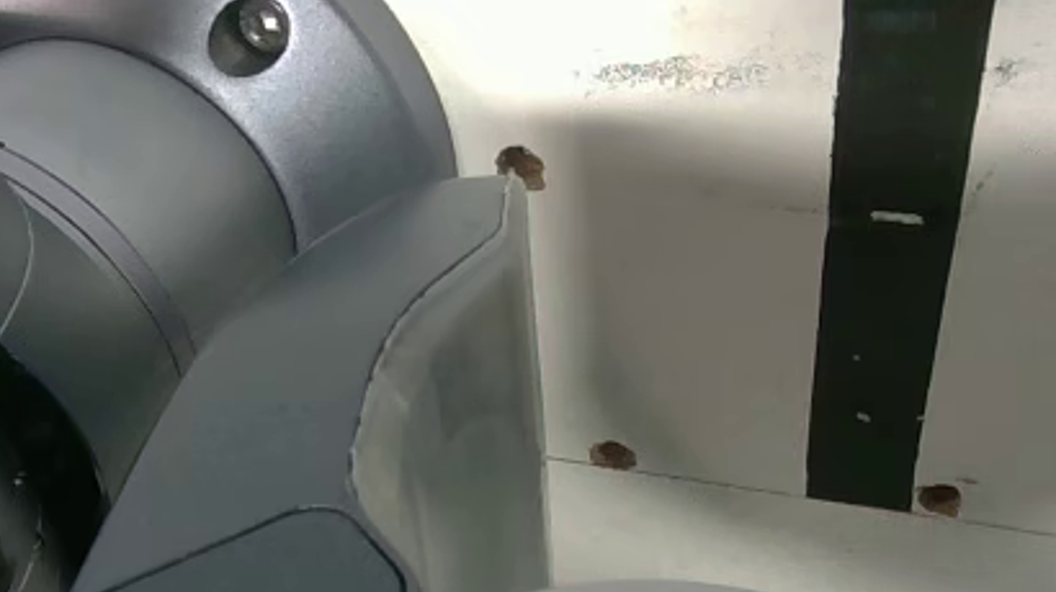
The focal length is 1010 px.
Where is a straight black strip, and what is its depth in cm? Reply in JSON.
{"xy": [923, 47], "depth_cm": 14.4}
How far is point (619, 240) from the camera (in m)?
0.179
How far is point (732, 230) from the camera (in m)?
0.171
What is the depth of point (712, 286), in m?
0.179
